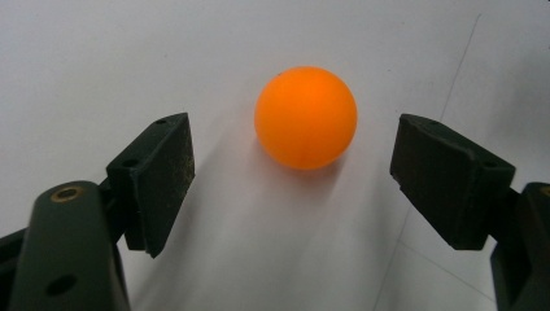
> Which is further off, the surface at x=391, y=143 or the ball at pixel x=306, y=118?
The surface at x=391, y=143 is more distant.
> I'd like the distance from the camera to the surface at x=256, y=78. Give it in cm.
14.3 cm from the camera.
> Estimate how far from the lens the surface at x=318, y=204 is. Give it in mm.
Around 120 mm.
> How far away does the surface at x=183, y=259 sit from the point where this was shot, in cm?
10.2 cm from the camera.
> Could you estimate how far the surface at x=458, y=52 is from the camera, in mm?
Around 181 mm.
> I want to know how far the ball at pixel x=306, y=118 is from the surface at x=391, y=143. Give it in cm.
Roughly 6.6 cm.
